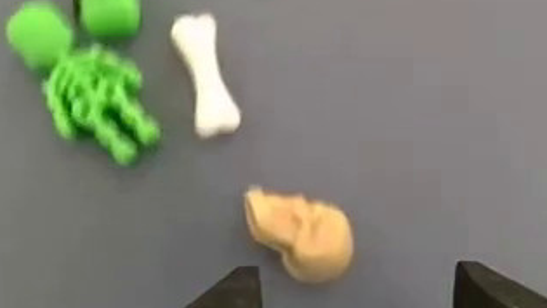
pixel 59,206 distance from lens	12 centimetres
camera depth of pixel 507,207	13 centimetres
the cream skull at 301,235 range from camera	11 centimetres
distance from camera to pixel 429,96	13 centimetres
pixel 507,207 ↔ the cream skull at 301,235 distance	5 centimetres
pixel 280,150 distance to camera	13 centimetres
